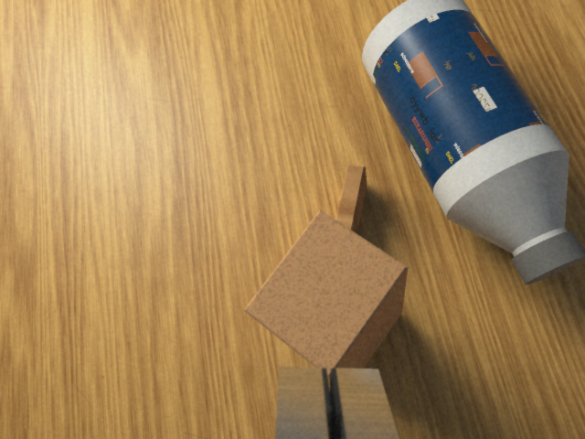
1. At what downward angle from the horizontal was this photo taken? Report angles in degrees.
68°
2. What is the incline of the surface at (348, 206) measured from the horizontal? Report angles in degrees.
0°
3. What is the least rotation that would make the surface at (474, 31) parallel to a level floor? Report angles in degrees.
36°
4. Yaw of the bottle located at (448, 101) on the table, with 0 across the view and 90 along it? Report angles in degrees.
69°
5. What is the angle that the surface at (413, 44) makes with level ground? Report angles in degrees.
24°
